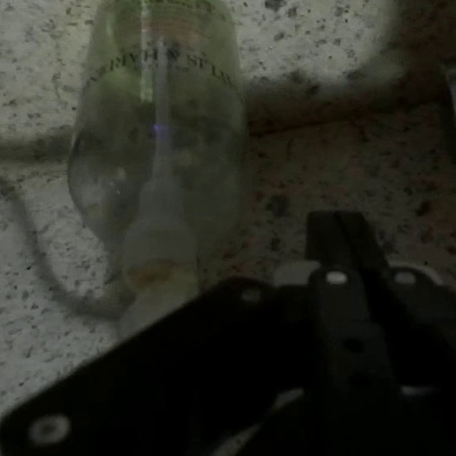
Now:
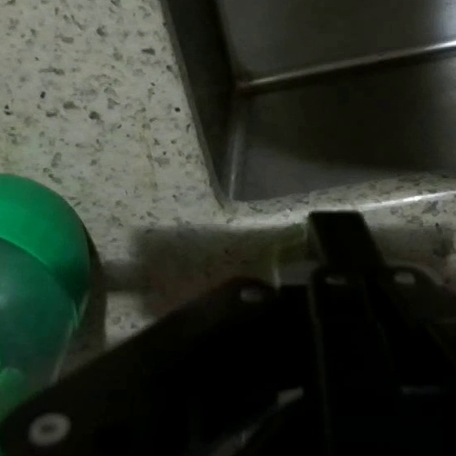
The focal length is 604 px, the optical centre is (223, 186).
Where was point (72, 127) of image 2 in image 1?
out of view
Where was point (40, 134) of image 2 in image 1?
out of view
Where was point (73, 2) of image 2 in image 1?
out of view
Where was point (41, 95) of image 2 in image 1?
out of view
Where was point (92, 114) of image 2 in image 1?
out of view
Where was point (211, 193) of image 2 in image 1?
out of view
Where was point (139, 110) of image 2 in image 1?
out of view
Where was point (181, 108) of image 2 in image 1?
out of view
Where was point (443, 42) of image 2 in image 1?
out of view
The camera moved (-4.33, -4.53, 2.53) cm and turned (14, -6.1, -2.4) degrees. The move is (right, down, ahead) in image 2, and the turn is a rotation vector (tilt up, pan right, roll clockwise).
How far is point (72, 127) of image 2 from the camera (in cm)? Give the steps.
Same point in image 1: out of view, so can't triangulate
Depth ≈ 26.3 cm
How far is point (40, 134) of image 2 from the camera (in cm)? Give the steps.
Same point in image 1: out of view, so can't triangulate
Depth ≈ 26.5 cm
